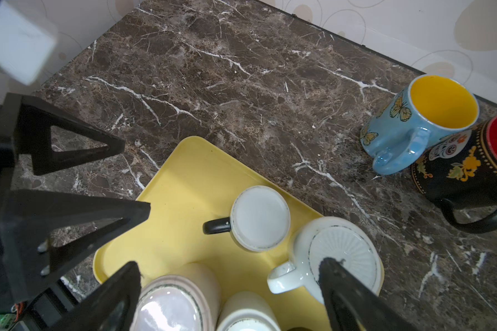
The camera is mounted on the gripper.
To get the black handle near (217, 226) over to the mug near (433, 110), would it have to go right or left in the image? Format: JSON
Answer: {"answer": "right"}
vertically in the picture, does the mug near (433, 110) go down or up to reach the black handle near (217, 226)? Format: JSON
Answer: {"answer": "down"}
